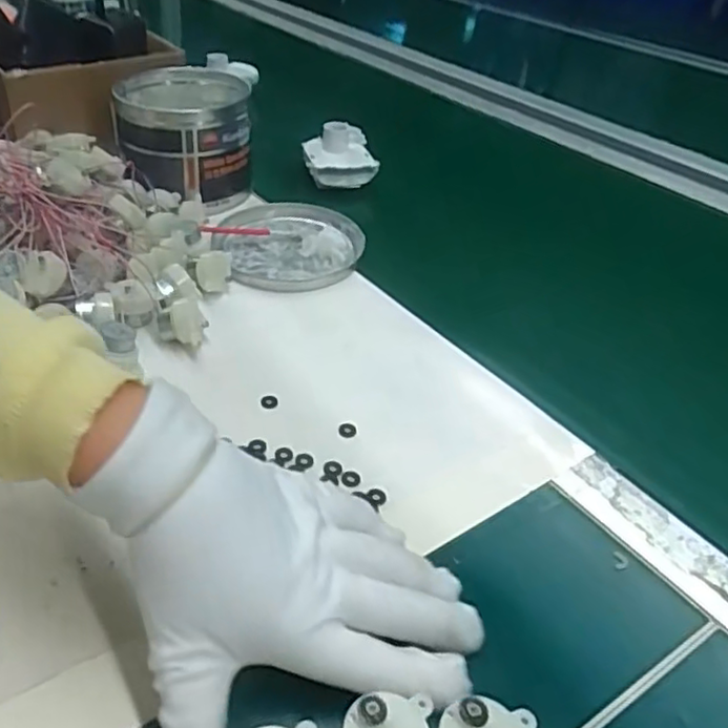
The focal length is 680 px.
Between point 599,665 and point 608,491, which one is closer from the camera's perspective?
point 599,665

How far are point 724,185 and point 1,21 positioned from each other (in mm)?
823

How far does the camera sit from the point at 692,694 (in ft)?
1.062

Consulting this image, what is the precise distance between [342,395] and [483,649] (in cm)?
17.2

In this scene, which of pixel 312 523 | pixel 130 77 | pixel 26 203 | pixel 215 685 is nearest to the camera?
pixel 215 685

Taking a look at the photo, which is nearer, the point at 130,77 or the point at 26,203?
the point at 26,203

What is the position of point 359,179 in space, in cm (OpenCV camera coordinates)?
(-0.7, -18.9, 67.9)

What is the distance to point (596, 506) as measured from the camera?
15.74 inches

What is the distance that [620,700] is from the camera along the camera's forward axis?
31.7cm

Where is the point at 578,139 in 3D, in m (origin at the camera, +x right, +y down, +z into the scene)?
(0.265, -0.286, 0.877)

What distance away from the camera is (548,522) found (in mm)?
387

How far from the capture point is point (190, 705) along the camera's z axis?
258 millimetres

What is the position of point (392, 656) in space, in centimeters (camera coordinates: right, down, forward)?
(1.0, 12.2, 29.7)

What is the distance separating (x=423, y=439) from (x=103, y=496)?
8.53 inches

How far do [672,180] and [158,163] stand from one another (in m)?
0.584

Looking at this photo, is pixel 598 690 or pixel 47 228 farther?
pixel 47 228

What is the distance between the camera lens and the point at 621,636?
34.1 cm

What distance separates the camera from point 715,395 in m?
1.106

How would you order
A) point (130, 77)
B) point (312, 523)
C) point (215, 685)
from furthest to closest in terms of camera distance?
point (130, 77)
point (312, 523)
point (215, 685)

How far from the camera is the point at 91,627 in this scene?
304 mm

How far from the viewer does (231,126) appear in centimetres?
57.9

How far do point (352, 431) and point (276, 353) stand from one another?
0.086 metres

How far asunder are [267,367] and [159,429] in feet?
0.649
